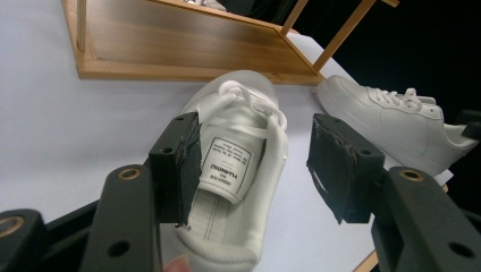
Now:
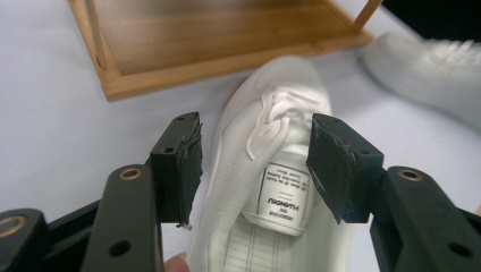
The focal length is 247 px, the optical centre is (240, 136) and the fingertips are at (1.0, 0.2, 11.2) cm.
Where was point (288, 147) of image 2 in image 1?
[235, 126]
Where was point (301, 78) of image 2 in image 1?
[257, 86]
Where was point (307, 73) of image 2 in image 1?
[264, 84]
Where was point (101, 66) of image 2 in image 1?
[79, 48]
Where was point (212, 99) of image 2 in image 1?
[178, 96]
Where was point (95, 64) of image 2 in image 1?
[74, 46]
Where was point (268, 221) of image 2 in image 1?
[208, 183]
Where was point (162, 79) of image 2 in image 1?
[136, 71]
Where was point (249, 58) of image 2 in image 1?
[217, 71]
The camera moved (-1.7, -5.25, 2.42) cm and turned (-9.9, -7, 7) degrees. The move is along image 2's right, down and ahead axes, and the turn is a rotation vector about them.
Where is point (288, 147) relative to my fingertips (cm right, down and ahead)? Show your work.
Same point in image 1: (235, 126)
Lens distortion: small
Without the rotation = (235, 126) rotated by (9.9, 7, -7) degrees = (262, 81)
Disparity in y = 81 - 147 = -66 px
Pixels from centre = 81 - 136 = -55 px
Depth = (focal length * move down - pixels from centre * move ahead) / disparity = (247 * (-5.25) - (-55) * 2.42) / (-66) = (-1296.75 - (-133.1)) / (-66) = -1163.65 / (-66) = 17.6 cm
Right of the camera = (x - centre x) * depth / focal length = (288 - 240) * 17.6 / 247 = 3.4 cm
Down from the camera = (y - centre y) * depth / focal length = (147 - 136) * 17.6 / 247 = 0.8 cm
Offset = (right, down, depth) - fingertips = (3.4, 0.8, 17.6) - (1.0, 0.2, 11.2) = (2.4, 0.6, 6.4) cm
Between the fingers? no
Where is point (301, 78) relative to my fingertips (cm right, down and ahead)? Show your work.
Same point in image 1: (257, 86)
Lens distortion: small
Without the rotation = (257, 86) rotated by (9.9, 7, -7) degrees = (280, 35)
Disparity in y = 35 - 78 = -43 px
Pixels from centre = 35 - 136 = -101 px
Depth = (focal length * move down - pixels from centre * move ahead) / disparity = (247 * (-5.25) - (-101) * 2.42) / (-43) = (-1296.75 - (-244.42)) / (-43) = -1052.33 / (-43) = 24.5 cm
Right of the camera = (x - centre x) * depth / focal length = (301 - 240) * 24.5 / 247 = 6.1 cm
Down from the camera = (y - centre y) * depth / focal length = (78 - 136) * 24.5 / 247 = -5.8 cm
Offset = (right, down, depth) - fingertips = (6.1, -5.8, 24.5) - (1.0, 0.2, 11.2) = (5.1, -6.0, 13.3) cm
Between the fingers? no
